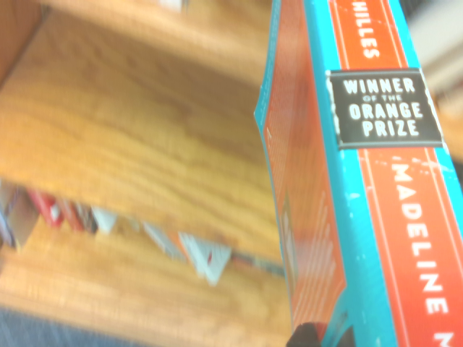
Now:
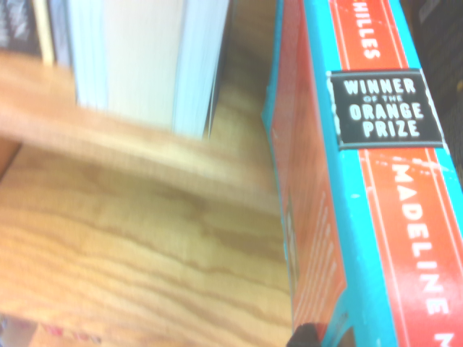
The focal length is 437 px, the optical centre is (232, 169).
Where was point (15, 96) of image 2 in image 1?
out of view
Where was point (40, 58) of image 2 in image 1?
out of view
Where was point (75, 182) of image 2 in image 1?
[75, 81]
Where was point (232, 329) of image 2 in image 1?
[207, 209]
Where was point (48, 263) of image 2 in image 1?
[52, 145]
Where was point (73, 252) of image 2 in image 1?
[74, 139]
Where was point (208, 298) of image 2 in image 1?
[189, 184]
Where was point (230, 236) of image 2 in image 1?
[210, 138]
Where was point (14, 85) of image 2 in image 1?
out of view
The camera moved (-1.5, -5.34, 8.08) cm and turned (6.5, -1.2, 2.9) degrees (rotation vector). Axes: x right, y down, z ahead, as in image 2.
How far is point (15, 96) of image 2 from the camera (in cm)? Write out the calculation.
Match in image 1: out of view, so can't triangulate
Depth by eye: about 22.6 cm
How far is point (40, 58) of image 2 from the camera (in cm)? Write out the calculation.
Match in image 1: out of view, so can't triangulate
Depth by eye: about 24.1 cm
